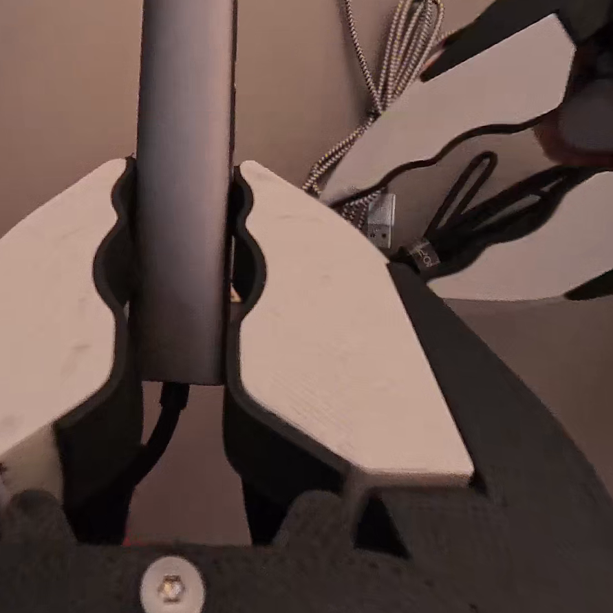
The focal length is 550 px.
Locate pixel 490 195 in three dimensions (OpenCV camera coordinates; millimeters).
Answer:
(99, -70, 343)

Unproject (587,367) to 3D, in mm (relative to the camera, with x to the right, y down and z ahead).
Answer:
(149, 26, 368)

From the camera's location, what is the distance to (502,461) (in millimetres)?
75

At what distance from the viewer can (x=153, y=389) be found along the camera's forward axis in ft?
0.919

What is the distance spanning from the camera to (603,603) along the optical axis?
66 millimetres

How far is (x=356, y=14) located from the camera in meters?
0.306

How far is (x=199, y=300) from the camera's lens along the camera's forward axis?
11.3 centimetres

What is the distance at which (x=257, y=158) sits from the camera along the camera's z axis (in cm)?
29.2

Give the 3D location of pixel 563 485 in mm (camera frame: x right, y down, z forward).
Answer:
(26, 18, 74)

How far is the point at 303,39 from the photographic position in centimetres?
29.6

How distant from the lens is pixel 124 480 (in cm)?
27.3

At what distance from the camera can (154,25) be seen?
10.9 centimetres
